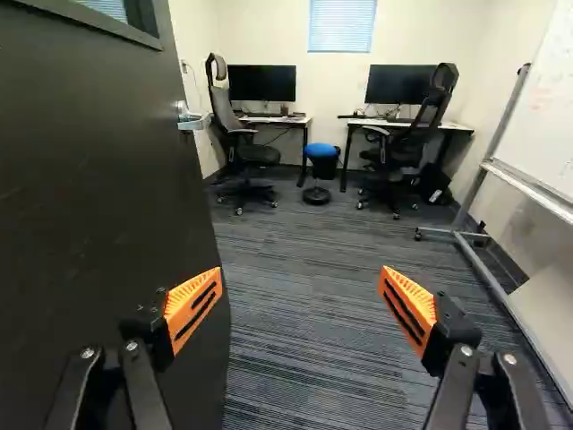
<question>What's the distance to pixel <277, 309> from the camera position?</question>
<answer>~1.25 metres.</answer>
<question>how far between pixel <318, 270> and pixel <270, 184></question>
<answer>~1.62 metres.</answer>
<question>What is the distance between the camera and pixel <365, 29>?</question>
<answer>~2.33 metres.</answer>
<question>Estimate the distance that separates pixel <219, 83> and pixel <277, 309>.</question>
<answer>~2.73 metres.</answer>
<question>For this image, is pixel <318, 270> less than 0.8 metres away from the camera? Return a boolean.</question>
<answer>False</answer>
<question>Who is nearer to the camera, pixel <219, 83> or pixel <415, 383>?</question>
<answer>Pixel <415, 383>.</answer>
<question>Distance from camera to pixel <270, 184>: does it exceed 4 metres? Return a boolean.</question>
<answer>False</answer>
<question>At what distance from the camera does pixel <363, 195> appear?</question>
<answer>~2.53 metres.</answer>
